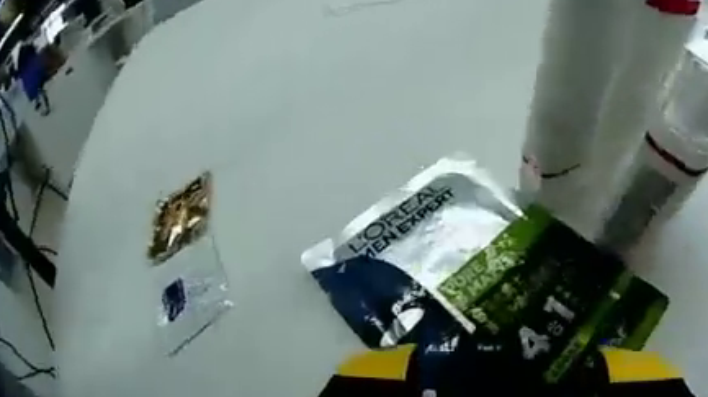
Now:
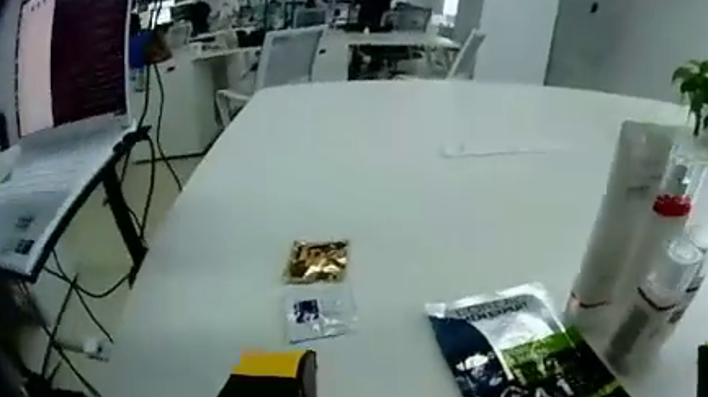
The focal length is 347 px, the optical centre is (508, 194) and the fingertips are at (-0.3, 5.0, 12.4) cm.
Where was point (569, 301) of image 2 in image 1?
[522, 170]
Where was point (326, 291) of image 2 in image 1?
[191, 258]
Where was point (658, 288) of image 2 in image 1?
[686, 134]
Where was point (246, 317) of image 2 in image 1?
[119, 335]
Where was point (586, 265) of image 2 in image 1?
[539, 113]
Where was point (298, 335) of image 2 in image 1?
[175, 341]
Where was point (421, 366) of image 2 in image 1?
[325, 349]
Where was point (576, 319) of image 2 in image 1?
[539, 194]
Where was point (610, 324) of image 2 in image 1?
[596, 196]
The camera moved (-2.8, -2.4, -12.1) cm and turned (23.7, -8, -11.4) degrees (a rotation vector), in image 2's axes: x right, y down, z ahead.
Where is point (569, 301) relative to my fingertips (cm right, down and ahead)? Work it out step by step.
In image 1: (522, 170)
Lens distortion: too large to triangulate
Depth ≈ 28.9 cm
Right of the camera ≈ 5.3 cm
Down from the camera ≈ 9.4 cm
From the fingertips = (right, down, depth) - fingertips = (5.3, 9.4, 28.9) - (-0.3, 5.0, 12.4) = (5.6, 4.4, 16.5) cm
Between the fingers? no
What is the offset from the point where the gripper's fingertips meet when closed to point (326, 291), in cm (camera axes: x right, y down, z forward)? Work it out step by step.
In image 1: (191, 258)
Lens distortion: too large to triangulate
Depth ≈ 27.6 cm
Right of the camera ≈ -16.6 cm
Down from the camera ≈ 8.9 cm
From the fingertips = (right, down, depth) - fingertips = (-16.6, 8.9, 27.6) - (-0.3, 5.0, 12.4) = (-16.3, 3.9, 15.2) cm
Between the fingers? no
